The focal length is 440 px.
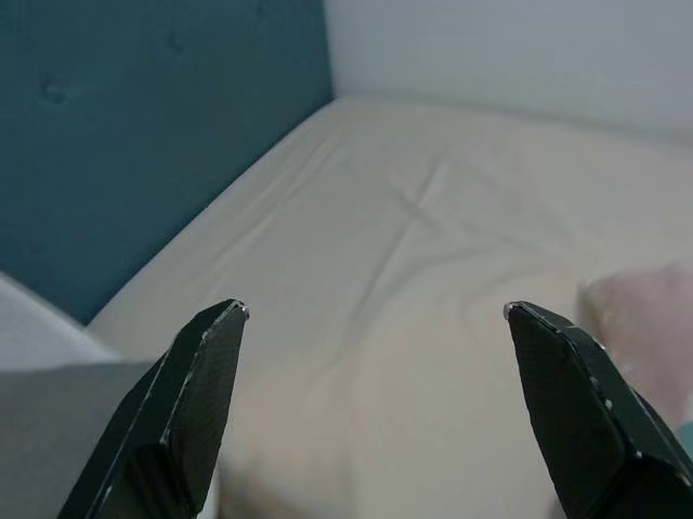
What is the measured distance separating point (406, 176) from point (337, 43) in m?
0.387

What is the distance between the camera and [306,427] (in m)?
0.486

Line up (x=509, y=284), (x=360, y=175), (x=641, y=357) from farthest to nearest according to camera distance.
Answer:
(x=360, y=175), (x=509, y=284), (x=641, y=357)

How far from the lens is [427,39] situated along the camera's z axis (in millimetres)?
869

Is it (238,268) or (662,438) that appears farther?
(238,268)

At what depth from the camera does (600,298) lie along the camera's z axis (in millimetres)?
482

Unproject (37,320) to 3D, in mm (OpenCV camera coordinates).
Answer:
(-370, 73, 524)

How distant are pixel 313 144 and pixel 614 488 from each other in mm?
886

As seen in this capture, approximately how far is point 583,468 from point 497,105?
92.4cm

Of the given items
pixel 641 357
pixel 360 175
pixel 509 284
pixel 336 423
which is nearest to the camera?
pixel 641 357

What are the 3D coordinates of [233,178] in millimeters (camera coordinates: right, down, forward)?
(-222, -155, 852)

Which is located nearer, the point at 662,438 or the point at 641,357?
the point at 662,438

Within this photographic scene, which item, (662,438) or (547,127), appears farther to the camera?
(547,127)

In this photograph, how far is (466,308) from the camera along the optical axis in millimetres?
572

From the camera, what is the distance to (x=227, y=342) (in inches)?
3.84

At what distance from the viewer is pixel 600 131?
838 mm

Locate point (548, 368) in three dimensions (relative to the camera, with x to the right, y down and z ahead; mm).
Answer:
(41, 22, 89)

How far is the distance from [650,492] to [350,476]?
0.427 meters

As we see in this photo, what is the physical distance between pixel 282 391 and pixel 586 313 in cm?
36.6

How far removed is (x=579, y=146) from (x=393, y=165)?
34.8cm

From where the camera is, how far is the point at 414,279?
2.041 feet

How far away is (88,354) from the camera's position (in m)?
0.519

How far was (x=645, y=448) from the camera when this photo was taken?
63mm
